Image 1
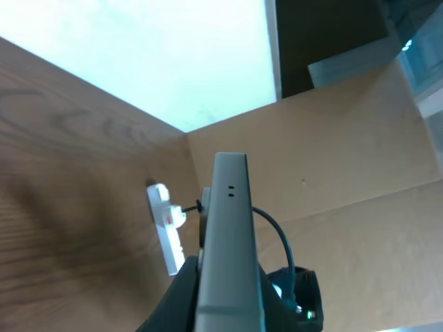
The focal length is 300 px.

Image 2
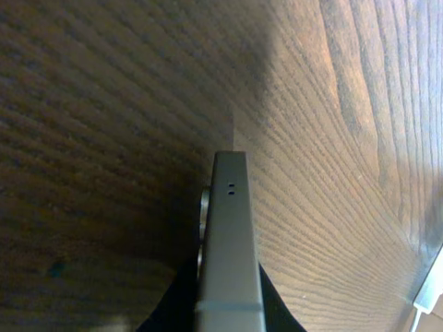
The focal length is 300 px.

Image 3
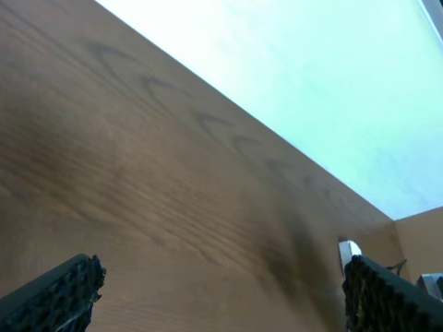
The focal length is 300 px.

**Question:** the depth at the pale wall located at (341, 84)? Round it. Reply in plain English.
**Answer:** Maybe 24 inches.

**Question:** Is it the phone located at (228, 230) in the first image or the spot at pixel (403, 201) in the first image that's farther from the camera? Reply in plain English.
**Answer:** The spot at pixel (403, 201) in the first image is more distant.

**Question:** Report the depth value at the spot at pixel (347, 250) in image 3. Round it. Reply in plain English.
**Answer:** Its depth is about 27 inches.

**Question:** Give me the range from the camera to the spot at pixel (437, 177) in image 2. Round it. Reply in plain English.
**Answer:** The spot at pixel (437, 177) in image 2 sits about 12 inches away.

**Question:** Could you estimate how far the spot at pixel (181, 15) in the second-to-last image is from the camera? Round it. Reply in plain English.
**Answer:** Roughly 3 inches.

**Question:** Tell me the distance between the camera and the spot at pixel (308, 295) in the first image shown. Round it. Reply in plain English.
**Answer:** I'd say 12 inches.

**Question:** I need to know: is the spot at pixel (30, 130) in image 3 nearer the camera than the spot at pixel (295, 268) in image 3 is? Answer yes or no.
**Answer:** Yes

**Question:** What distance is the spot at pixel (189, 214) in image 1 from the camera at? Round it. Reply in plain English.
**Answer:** Roughly 36 inches from the viewpoint.

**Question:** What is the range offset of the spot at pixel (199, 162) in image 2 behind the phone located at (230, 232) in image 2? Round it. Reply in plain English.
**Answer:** 1 inch.

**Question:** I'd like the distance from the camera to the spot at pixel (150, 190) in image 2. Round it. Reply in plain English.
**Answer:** Around 3 inches.

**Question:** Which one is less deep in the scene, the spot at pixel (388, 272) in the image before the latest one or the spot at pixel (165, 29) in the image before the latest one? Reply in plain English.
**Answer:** Should be the spot at pixel (165, 29) in the image before the latest one.

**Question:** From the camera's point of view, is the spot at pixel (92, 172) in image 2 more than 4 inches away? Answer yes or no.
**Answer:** No

